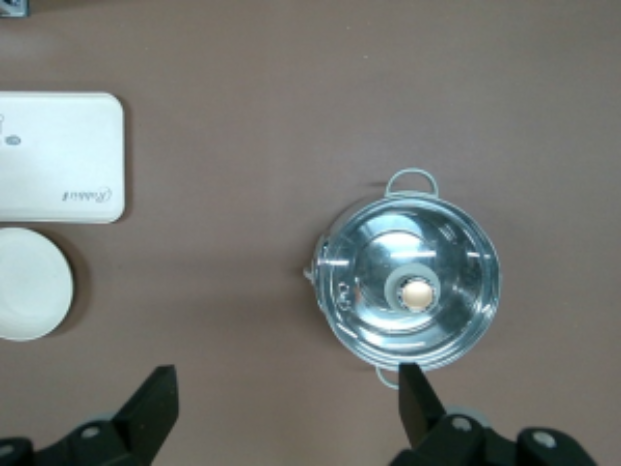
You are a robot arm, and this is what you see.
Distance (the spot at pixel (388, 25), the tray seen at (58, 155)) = 599mm.
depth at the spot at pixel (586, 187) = 608mm.
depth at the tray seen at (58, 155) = 645mm.
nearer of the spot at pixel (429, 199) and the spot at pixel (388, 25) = The spot at pixel (429, 199).
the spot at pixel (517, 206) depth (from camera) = 617mm.
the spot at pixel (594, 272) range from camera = 618mm.
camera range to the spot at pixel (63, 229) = 659mm.
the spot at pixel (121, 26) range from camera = 626mm.
